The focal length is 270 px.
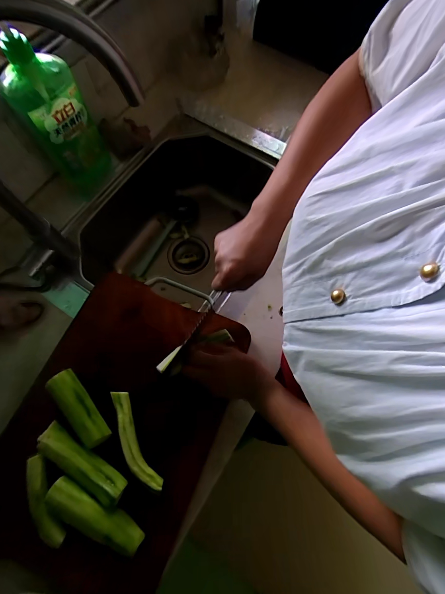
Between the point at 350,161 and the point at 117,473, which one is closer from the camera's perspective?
the point at 350,161

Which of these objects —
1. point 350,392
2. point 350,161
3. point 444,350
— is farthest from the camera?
point 350,161

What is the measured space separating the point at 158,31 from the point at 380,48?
55.2cm

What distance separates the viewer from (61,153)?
1.641 feet

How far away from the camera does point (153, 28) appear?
0.578 m

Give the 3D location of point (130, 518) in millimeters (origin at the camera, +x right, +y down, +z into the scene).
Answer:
(-118, 284, 351)

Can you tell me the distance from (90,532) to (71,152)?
1.946ft

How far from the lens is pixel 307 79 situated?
0.710 m

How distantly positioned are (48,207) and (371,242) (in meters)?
0.612

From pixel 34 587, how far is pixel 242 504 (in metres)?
1.122

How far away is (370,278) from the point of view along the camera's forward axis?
0.199 m

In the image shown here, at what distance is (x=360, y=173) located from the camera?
21.8 cm

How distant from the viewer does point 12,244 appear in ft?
1.664

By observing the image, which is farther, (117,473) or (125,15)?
(125,15)

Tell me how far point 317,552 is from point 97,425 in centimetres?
132.4

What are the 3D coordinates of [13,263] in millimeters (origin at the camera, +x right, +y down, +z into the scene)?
(-382, -61, 500)

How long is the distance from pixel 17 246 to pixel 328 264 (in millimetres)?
549

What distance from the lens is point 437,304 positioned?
0.165 metres

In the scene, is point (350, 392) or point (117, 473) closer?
point (350, 392)

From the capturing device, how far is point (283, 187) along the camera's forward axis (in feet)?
1.058

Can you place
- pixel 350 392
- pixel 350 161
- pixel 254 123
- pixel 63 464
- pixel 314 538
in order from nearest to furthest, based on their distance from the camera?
pixel 350 392 < pixel 350 161 < pixel 63 464 < pixel 254 123 < pixel 314 538

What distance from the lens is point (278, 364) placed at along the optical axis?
1.503ft

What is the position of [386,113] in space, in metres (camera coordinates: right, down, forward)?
(0.129, -0.144, 0.215)
